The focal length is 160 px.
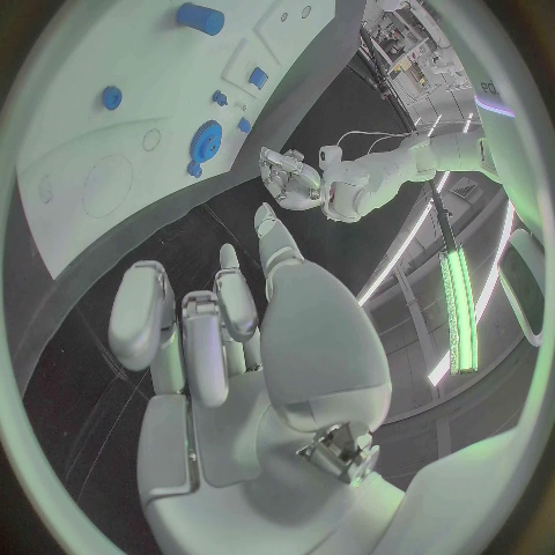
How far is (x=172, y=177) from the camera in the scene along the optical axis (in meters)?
0.203

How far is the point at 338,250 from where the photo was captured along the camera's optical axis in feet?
3.979

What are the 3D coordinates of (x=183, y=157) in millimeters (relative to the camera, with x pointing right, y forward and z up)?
(-138, 193, 148)

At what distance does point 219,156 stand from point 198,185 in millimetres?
68

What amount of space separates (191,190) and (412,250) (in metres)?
3.419

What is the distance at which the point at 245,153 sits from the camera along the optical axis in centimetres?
39.0

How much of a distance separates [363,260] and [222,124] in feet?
4.439

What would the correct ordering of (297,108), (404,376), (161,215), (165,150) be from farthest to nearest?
1. (404,376)
2. (297,108)
3. (161,215)
4. (165,150)

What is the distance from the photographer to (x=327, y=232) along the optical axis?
3.812ft

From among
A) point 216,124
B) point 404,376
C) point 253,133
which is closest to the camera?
point 216,124

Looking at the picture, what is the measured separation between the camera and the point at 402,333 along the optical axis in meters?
2.124

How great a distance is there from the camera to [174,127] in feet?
0.448

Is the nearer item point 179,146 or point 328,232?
point 179,146

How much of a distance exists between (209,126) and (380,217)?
4.449ft

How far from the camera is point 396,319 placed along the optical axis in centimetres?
222.5

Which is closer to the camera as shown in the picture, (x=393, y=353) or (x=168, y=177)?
(x=168, y=177)

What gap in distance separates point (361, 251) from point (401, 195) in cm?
55.0

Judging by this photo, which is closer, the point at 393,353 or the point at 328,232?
the point at 328,232

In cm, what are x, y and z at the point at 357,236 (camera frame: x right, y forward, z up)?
(70.0, 115.4, 26.6)

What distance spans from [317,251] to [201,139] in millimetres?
1140

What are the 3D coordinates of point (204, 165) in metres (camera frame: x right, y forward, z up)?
(-0.135, 0.262, 0.176)

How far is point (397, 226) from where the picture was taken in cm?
109.4

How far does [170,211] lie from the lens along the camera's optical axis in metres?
0.263
